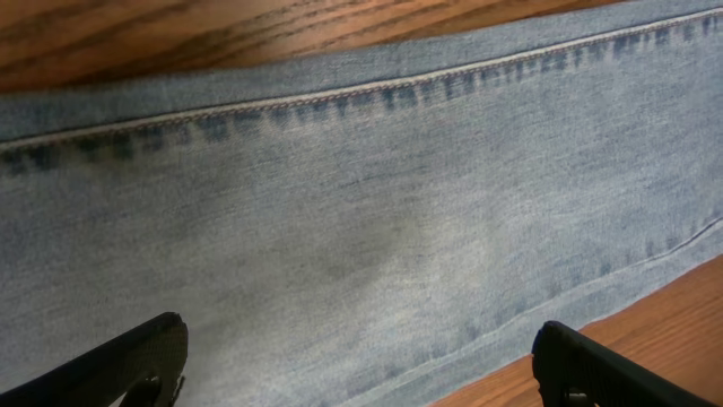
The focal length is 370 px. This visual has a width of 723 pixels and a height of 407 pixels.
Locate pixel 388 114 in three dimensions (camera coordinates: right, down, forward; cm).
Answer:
(1.1, -3.8, 15.5)

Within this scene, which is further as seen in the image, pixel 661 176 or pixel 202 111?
pixel 661 176

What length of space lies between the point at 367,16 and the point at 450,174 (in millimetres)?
78

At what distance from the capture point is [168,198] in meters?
0.141

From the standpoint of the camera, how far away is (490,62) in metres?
0.160

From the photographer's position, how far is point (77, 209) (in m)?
0.132

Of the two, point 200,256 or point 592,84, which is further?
point 592,84

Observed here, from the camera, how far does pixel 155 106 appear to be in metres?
0.128

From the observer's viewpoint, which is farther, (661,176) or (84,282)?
(661,176)

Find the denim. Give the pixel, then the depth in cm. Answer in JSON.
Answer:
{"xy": [362, 227], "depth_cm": 17.0}

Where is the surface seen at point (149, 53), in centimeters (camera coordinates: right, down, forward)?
(-7.2, -5.1, 12.2)

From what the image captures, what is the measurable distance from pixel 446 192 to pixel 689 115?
0.516 ft

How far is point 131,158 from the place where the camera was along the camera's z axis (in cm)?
13.2

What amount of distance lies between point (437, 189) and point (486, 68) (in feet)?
0.189

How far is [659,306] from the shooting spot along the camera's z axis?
0.893 ft

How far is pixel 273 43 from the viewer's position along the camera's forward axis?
13.2cm

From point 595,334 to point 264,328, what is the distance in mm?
232

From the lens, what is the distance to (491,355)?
0.233 meters
